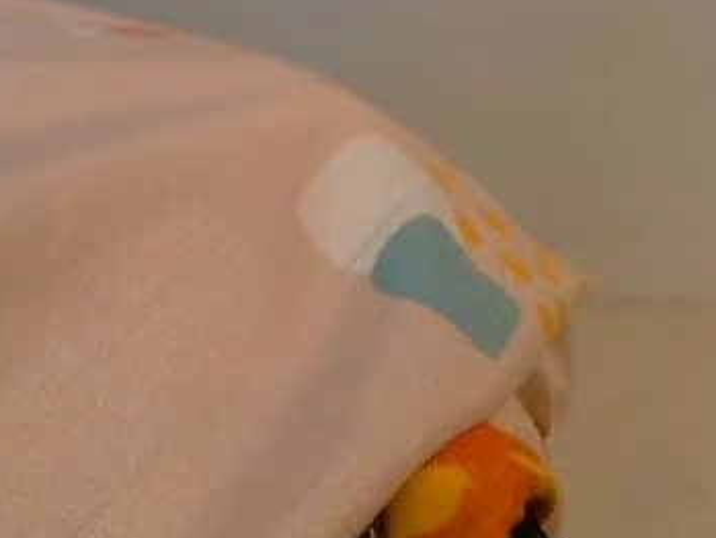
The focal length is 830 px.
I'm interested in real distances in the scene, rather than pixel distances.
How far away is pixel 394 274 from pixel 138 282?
0.03 metres

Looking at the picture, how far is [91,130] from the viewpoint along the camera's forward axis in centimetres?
9.6

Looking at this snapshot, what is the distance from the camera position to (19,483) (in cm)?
6.5

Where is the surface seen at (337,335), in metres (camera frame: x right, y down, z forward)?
(-0.002, 0.007, 0.086)

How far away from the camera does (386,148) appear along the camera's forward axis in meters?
0.11

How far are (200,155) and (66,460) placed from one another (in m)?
0.04

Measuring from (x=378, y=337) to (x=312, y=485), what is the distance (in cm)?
2.1

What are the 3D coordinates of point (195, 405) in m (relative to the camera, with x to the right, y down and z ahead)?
(-0.015, 0.012, 0.074)

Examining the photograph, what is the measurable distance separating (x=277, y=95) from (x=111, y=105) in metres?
0.02

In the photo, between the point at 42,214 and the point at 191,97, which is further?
the point at 191,97

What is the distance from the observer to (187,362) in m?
0.08

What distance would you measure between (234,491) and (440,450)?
2.1 cm

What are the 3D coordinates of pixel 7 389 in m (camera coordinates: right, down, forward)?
(-0.030, 0.010, 0.070)

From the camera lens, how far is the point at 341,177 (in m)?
0.11

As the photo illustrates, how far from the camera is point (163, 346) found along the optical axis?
77 mm

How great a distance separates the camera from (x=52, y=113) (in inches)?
3.91

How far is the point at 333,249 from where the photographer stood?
9.6 centimetres

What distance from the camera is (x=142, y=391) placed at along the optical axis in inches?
2.89
